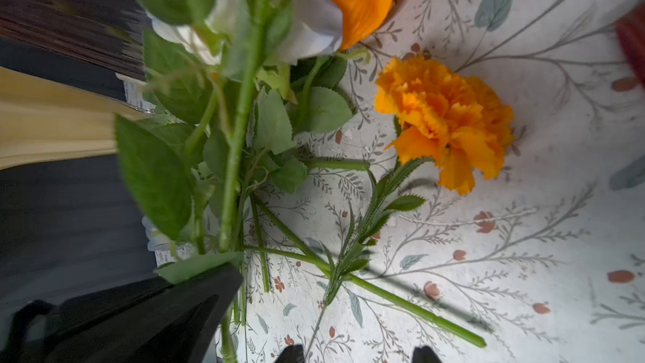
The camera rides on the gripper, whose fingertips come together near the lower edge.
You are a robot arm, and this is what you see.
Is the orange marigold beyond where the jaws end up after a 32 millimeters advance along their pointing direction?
Yes.
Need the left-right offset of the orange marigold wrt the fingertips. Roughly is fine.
36 millimeters to the right.
